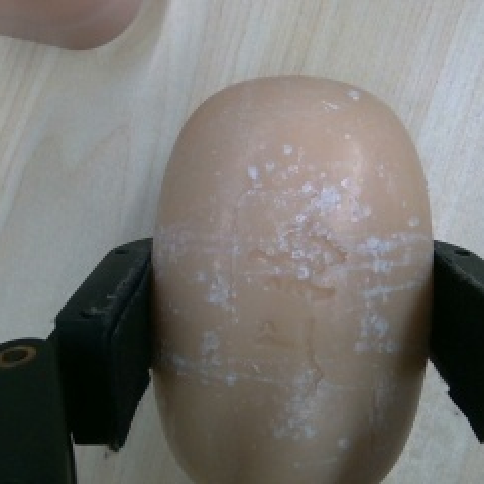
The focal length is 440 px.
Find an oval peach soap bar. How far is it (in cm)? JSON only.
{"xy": [293, 236], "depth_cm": 7.3}
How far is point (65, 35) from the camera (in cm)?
13.0
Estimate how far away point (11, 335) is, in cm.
13.8
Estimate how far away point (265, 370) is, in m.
0.074
